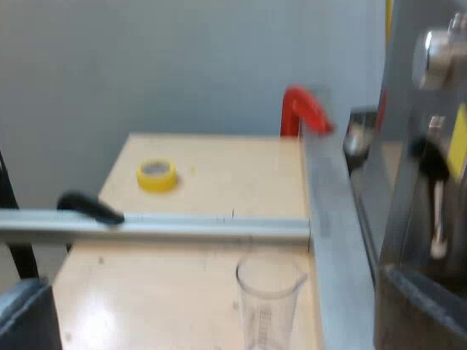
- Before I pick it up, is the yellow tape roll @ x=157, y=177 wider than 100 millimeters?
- no
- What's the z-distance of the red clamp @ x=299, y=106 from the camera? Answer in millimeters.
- 768 millimeters
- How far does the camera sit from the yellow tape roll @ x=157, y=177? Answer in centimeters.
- 69 centimeters
